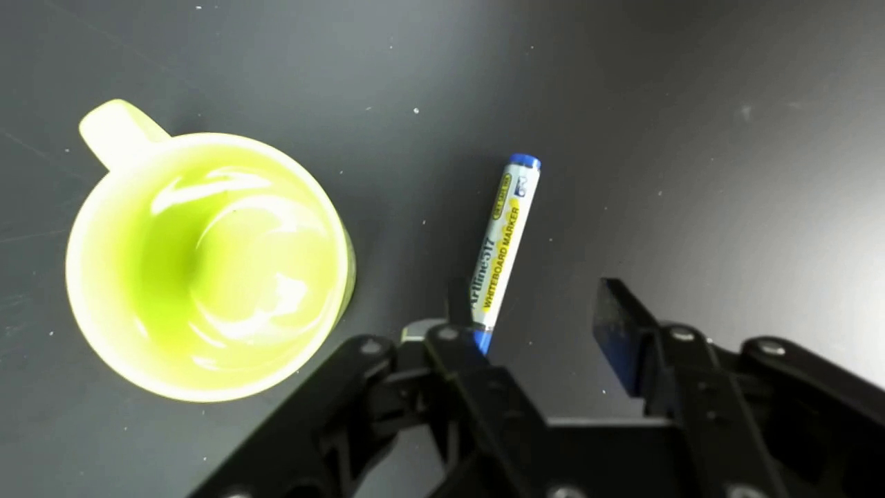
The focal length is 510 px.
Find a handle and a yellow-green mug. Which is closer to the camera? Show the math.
Handle: pixel (118, 130), depth: about 18.4 cm
Yellow-green mug: pixel (210, 267), depth: about 24.6 cm
Depths: 18.4 < 24.6
Closer to the camera: handle
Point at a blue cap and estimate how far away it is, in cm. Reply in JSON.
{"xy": [523, 160], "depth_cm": 25.9}
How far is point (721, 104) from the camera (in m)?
0.297
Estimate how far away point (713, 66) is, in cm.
29.7
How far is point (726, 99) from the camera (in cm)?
29.7
